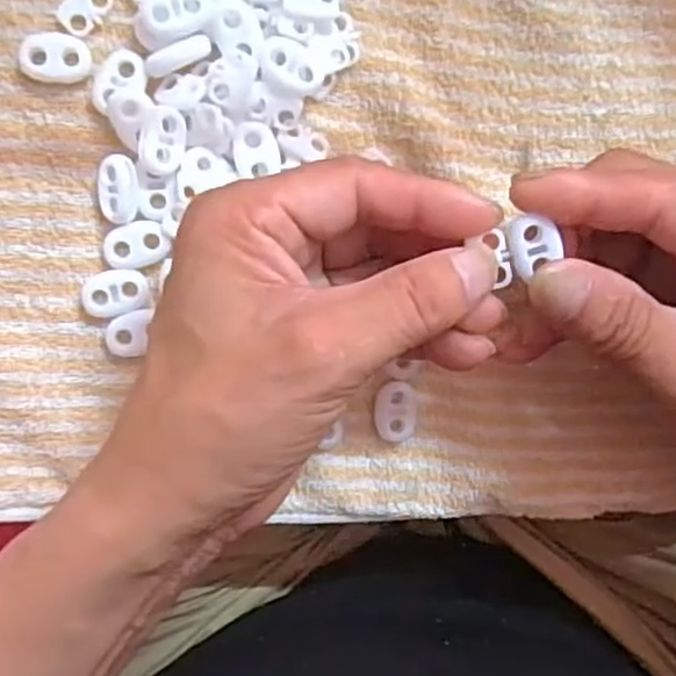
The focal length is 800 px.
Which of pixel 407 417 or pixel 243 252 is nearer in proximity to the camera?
pixel 243 252

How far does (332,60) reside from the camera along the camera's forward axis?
271 millimetres

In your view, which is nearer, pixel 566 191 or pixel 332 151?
pixel 566 191

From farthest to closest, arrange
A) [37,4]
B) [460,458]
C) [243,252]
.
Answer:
1. [460,458]
2. [37,4]
3. [243,252]

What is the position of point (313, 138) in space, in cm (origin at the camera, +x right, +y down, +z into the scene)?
(-0.8, -6.9, 27.9)

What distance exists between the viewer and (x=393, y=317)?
21.3 centimetres

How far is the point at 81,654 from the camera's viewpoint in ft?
0.774

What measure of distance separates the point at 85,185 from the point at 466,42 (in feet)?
0.466

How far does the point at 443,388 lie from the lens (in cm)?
29.6

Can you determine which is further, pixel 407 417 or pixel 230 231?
pixel 407 417

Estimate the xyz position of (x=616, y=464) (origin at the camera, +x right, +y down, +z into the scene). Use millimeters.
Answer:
(110, 50, 312)

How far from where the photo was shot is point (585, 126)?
0.294 meters

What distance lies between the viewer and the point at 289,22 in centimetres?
26.4

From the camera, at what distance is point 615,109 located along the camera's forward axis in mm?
293

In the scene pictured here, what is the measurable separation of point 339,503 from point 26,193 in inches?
6.10

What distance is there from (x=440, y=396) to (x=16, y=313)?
0.152m

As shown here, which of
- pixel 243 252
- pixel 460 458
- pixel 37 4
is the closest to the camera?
pixel 243 252

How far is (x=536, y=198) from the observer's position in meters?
0.230

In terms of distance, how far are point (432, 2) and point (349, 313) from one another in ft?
0.439

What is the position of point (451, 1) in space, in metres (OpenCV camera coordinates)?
(0.040, -0.118, 0.280)

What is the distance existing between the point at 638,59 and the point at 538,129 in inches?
1.79

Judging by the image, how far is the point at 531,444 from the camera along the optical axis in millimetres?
307
